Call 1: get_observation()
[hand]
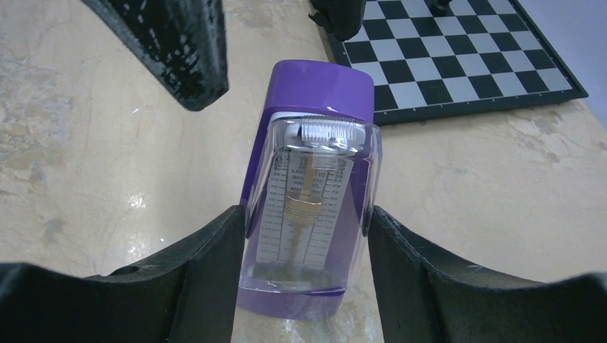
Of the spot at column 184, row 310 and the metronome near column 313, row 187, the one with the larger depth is the metronome near column 313, row 187.
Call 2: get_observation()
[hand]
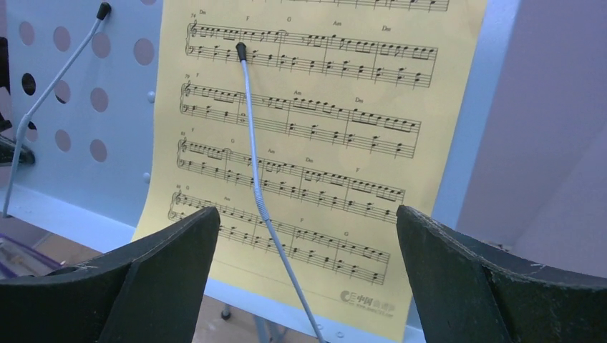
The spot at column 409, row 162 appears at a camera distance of 8 inches.
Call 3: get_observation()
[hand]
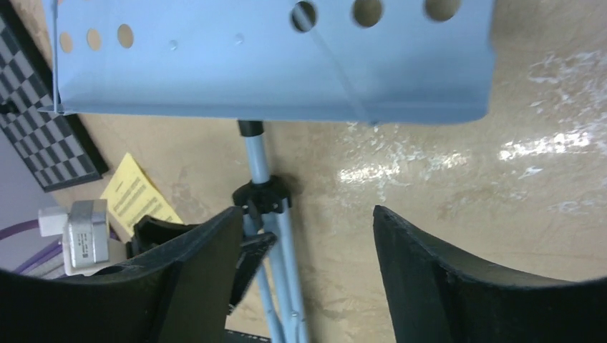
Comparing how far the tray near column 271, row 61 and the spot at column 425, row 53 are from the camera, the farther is the tray near column 271, row 61.
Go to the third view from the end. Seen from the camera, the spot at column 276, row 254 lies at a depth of 5 inches.
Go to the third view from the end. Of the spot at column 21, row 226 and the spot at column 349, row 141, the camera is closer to the spot at column 349, row 141.
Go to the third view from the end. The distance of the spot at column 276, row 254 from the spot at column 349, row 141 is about 2 inches.
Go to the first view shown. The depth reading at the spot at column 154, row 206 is 11 inches.
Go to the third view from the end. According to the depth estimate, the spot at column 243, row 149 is 13 inches from the camera.
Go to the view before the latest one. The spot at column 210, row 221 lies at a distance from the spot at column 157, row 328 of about 2 inches.
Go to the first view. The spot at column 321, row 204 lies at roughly 5 inches from the camera.
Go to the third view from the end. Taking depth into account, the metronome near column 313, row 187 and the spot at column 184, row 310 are 2 inches apart.
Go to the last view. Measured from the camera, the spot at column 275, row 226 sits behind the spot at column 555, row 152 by 5 inches.
